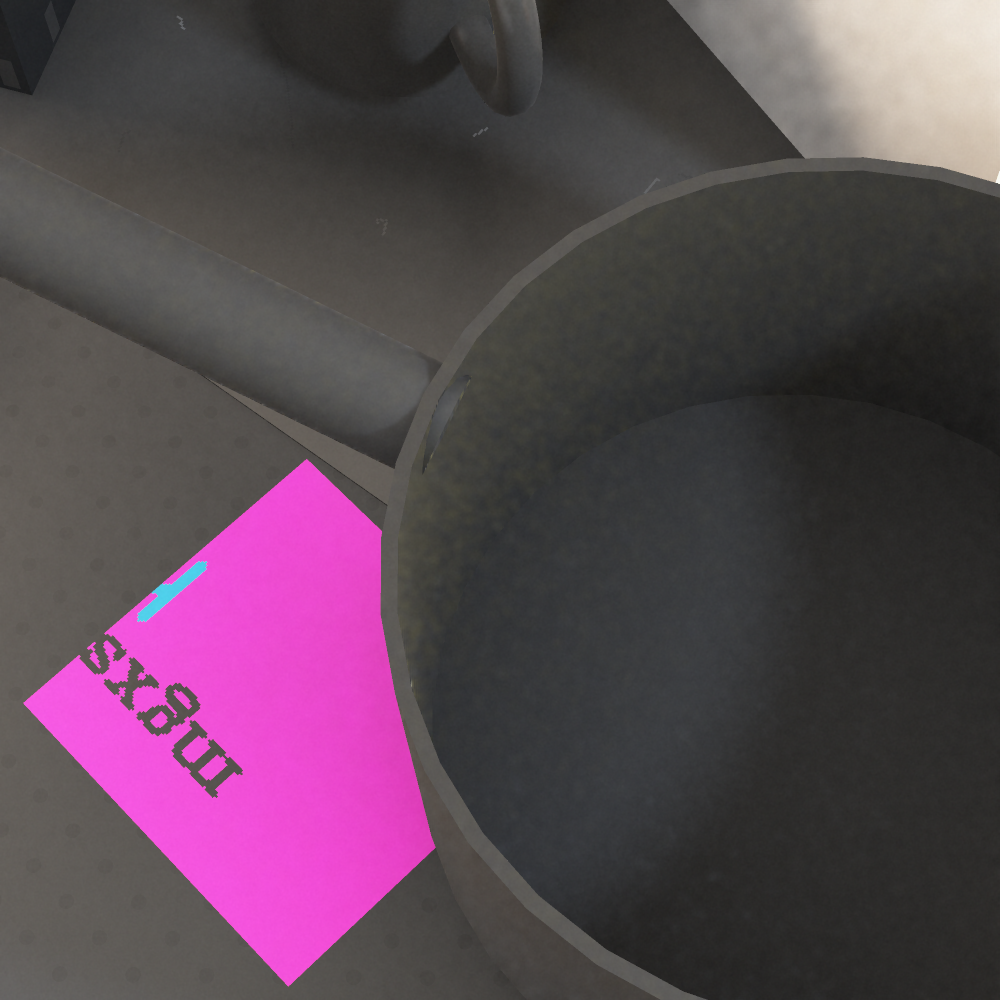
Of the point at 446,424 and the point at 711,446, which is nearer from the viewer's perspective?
the point at 446,424

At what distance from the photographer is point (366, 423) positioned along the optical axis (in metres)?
0.417

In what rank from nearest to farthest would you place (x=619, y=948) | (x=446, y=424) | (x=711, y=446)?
1. (x=446, y=424)
2. (x=619, y=948)
3. (x=711, y=446)

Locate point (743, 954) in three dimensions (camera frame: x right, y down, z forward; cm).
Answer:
(5.0, 9.3, 46.5)

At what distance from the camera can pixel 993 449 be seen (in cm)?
50.9

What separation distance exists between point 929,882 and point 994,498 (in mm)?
89

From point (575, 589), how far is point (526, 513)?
0.069ft

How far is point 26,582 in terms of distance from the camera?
1.658ft

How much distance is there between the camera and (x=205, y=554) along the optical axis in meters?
0.508

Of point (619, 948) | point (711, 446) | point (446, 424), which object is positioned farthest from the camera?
point (711, 446)

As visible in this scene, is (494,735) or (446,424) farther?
(494,735)

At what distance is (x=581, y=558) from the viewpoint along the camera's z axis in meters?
0.501

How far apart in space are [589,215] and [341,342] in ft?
0.456

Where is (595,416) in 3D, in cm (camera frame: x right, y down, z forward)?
(2.1, -1.8, 49.8)

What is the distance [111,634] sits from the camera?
0.500 m

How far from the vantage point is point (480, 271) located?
53.5 cm

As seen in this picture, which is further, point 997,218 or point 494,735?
point 494,735

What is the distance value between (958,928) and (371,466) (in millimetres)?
164

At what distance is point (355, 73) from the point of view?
0.549 m

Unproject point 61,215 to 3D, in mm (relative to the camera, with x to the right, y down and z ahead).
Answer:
(-81, -52, 417)

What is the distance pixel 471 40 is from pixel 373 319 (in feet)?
0.226

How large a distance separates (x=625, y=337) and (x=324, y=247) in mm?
97

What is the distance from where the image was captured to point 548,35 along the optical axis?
0.562 m
